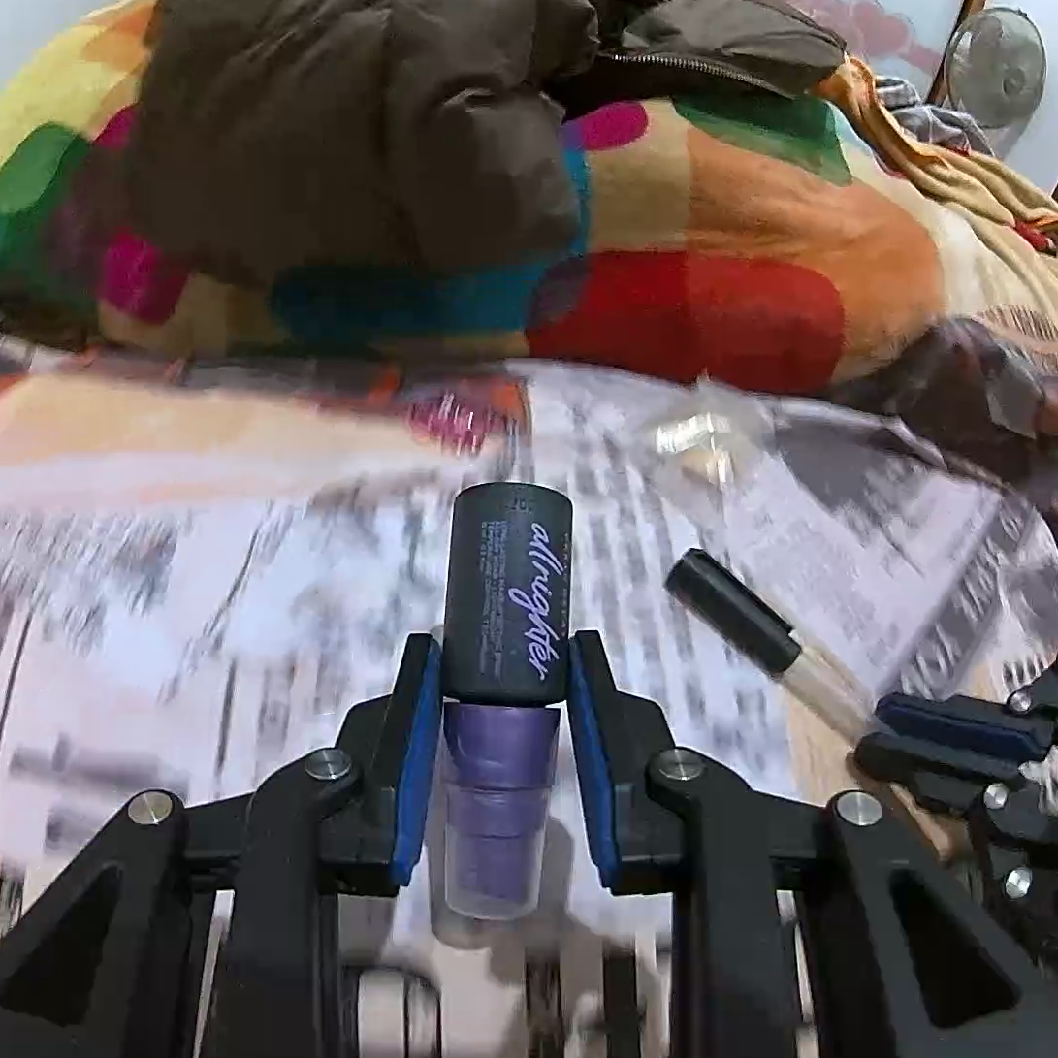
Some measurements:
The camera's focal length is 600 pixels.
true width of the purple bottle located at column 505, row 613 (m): 0.020
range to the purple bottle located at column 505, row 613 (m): 0.106
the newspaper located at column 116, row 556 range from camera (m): 0.155
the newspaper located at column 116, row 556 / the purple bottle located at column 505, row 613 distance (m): 0.131
